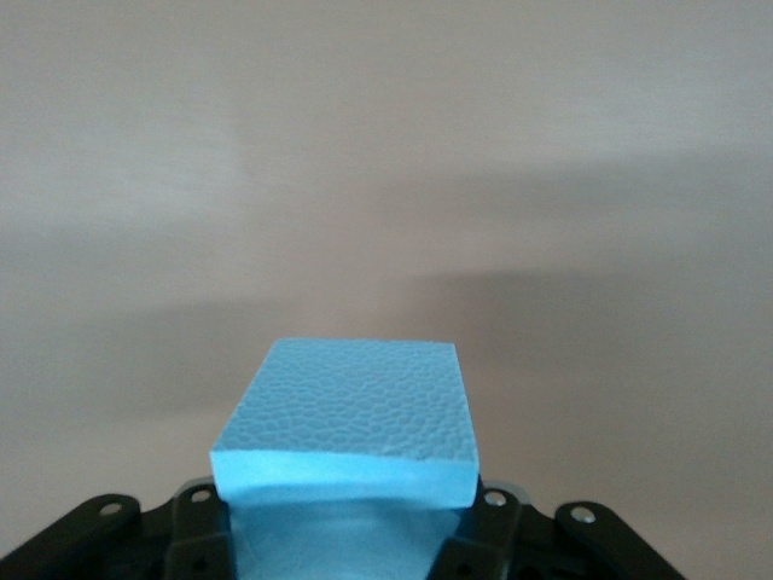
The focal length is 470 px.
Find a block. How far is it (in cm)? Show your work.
Pixel: (339, 419)
Edges: (229, 422), (471, 424)
Span in the image = √((471 - 229)² + (424 - 422)²) = 242 px
Physical span ≈ 5.9 cm
Depth = focal length × physical span / span in the image = 470 × 5.9 / 242 = 11.5 cm
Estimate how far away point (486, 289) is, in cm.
29.9
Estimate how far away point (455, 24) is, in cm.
26.4
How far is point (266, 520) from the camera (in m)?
0.111
